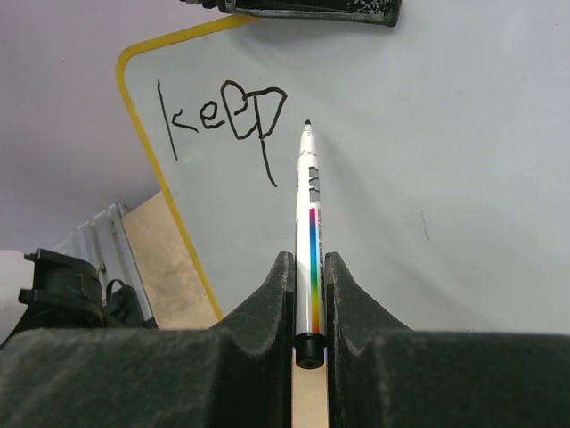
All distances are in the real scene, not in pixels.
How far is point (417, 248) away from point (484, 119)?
0.287ft

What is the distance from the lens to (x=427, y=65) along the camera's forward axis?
190 millimetres

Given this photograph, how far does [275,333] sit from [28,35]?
57.4 centimetres

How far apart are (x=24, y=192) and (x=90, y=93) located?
7.06 inches

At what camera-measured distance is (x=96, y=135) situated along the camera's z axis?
1.953 ft

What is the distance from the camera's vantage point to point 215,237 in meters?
0.31

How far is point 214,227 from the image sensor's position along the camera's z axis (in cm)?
30.6

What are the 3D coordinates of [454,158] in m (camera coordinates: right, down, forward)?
(0.093, -0.030, 0.205)

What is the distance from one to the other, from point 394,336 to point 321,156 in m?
0.21

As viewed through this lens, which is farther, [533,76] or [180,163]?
[180,163]

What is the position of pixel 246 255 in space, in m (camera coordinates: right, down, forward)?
(-0.030, 0.033, 0.307)

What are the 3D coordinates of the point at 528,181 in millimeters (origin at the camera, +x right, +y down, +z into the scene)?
(129, -17, 194)

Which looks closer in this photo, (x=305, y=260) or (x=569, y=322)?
(x=305, y=260)

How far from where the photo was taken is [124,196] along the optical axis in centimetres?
67.2

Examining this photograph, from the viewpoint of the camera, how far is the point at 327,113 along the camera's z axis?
223 mm

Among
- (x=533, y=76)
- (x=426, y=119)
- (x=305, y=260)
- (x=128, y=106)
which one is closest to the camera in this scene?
(x=305, y=260)

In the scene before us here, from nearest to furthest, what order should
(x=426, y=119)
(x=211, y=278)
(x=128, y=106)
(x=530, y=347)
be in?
(x=530, y=347) → (x=426, y=119) → (x=128, y=106) → (x=211, y=278)

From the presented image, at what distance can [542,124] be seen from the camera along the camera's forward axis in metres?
0.18

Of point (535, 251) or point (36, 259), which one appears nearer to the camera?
point (535, 251)

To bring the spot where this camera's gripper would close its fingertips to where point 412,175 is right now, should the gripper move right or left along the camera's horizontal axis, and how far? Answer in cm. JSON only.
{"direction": "right", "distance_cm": 6.4}

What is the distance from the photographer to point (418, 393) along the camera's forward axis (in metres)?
0.03

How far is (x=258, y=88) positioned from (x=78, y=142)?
17.95 inches

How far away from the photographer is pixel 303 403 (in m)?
0.34

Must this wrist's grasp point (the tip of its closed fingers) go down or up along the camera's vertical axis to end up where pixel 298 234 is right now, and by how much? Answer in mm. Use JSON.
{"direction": "up", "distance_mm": 20}

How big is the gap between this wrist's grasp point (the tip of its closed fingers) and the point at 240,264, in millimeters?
173

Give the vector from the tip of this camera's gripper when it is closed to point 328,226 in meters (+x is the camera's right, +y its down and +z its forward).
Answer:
(0.019, -0.020, 0.112)
